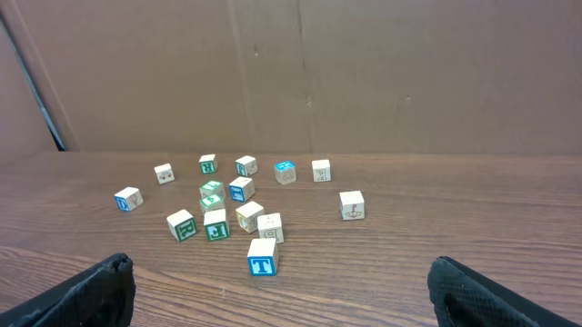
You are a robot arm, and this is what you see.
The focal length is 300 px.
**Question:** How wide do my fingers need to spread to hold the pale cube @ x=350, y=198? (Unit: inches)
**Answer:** 1.3 in

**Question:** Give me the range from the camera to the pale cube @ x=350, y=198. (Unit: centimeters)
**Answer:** 41.1 cm

